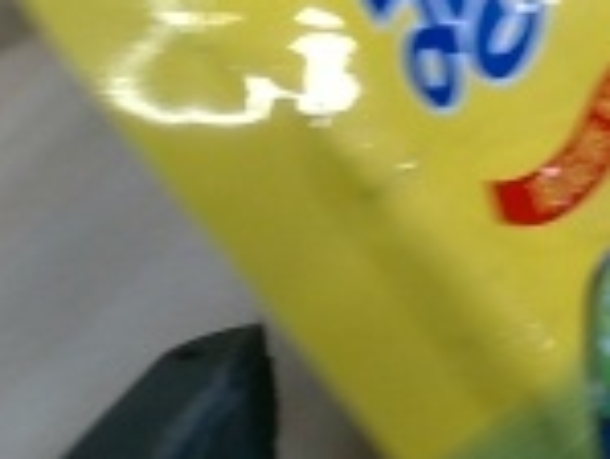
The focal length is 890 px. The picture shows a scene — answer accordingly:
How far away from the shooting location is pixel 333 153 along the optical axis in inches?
3.64

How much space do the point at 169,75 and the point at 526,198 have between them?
3.9 cm

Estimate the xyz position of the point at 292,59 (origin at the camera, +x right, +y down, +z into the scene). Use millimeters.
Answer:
(-1, -17, 94)

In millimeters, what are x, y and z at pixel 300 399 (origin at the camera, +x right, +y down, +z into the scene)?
(0, 29, 152)

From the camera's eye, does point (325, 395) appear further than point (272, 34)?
Yes

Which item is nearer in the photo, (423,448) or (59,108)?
(423,448)

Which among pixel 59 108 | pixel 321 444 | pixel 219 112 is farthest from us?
pixel 59 108

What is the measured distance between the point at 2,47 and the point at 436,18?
114 millimetres

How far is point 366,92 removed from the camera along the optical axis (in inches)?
3.74

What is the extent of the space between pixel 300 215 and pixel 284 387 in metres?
0.067

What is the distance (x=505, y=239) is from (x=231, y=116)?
0.032 metres

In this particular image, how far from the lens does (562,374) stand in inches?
3.75

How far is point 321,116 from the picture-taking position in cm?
9.3

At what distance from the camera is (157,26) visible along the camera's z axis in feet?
0.303

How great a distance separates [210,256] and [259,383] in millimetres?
74

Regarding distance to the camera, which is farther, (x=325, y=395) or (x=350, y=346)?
(x=325, y=395)

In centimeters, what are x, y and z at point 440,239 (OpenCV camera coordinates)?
(1.4, 0.1, 9.4)

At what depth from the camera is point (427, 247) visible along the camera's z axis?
93mm

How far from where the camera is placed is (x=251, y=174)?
0.304 feet

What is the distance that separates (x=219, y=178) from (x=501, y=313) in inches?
1.28

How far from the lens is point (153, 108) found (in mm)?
92

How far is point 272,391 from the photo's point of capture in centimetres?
10.0

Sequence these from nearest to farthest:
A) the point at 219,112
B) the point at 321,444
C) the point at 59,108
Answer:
the point at 219,112 → the point at 321,444 → the point at 59,108
